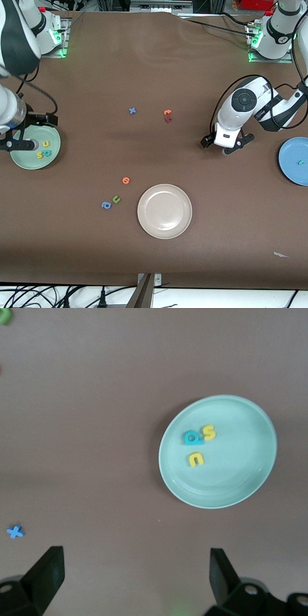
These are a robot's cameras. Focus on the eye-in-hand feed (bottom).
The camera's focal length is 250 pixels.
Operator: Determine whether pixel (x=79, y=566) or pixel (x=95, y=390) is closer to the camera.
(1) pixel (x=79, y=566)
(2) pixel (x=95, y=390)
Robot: 2
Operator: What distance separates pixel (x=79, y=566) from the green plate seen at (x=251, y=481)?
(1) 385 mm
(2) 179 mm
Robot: 1
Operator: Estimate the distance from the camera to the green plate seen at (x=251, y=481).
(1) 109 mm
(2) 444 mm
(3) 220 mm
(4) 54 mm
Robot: 2
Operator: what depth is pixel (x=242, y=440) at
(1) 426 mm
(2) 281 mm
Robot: 1
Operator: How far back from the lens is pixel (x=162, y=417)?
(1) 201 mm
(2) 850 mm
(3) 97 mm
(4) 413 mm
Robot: 4
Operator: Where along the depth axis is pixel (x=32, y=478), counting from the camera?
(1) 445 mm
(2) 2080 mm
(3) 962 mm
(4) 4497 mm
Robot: 1
